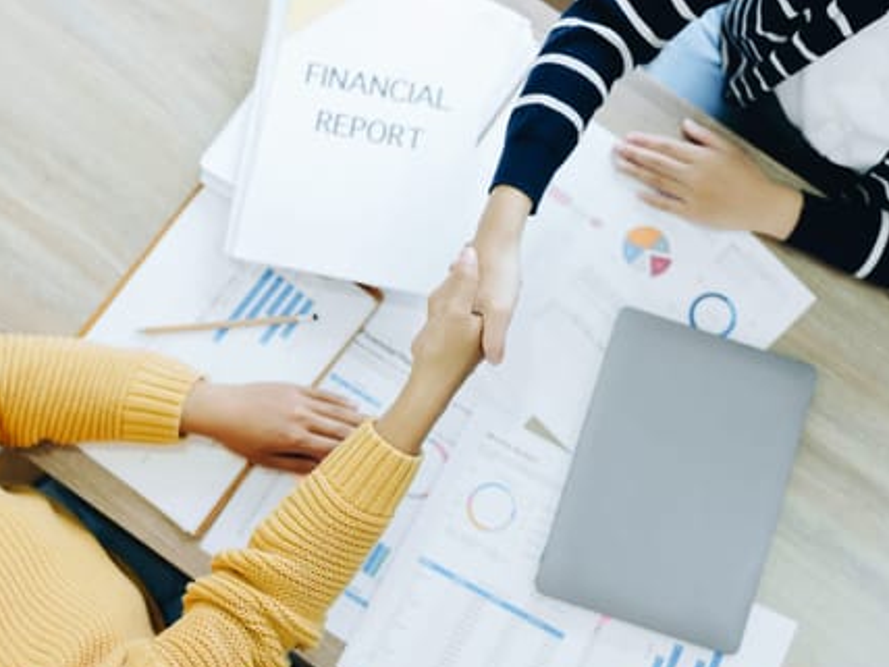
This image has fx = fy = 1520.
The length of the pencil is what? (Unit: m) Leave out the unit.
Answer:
0.18
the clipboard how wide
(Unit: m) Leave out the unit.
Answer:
0.23
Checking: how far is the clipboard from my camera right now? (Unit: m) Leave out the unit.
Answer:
1.55
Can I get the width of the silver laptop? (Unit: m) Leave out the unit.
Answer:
0.29
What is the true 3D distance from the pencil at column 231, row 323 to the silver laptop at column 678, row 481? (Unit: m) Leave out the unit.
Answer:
0.48
